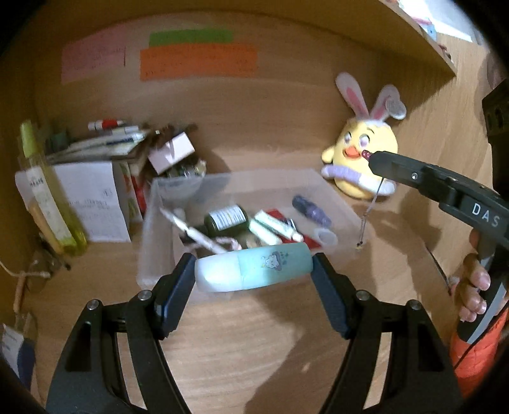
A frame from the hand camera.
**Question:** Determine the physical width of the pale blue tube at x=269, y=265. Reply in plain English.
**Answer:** The pale blue tube at x=269, y=265 has a width of 2.3 centimetres.

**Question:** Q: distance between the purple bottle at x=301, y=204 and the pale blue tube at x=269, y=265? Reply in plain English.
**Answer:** The real-world distance between the purple bottle at x=301, y=204 and the pale blue tube at x=269, y=265 is approximately 22.4 centimetres.

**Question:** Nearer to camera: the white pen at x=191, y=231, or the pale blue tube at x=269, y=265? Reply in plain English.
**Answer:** Of the white pen at x=191, y=231 and the pale blue tube at x=269, y=265, the lower depth value goes to the pale blue tube.

